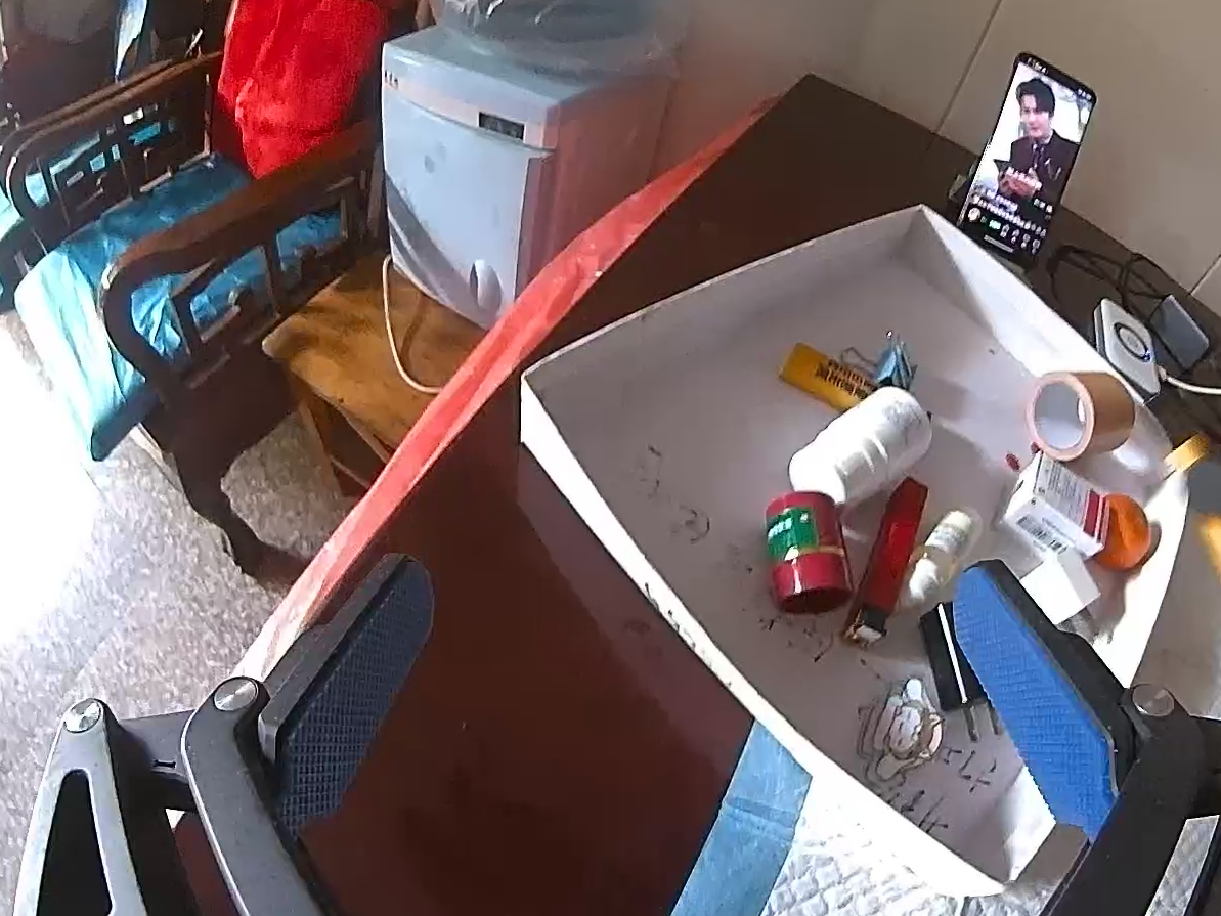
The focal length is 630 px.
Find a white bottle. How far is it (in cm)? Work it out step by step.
Position in the image: (863, 443)
Opposite edges: (833, 420), (893, 488)
Apparent size = √((893 − 833)² + (488 − 420)²) = 91 px
Real size ≈ 3.8 cm
Distance = focal length × real size ÷ apparent size = 630 × 3.8 ÷ 91 = 26.3 cm
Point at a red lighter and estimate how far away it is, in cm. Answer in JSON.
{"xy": [890, 562], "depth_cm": 23.6}
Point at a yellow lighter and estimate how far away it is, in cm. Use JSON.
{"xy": [827, 377], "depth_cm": 30.0}
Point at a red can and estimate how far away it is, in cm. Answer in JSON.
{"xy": [804, 551], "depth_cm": 21.9}
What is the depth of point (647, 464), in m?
0.257
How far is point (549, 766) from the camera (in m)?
0.175
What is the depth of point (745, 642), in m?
0.218
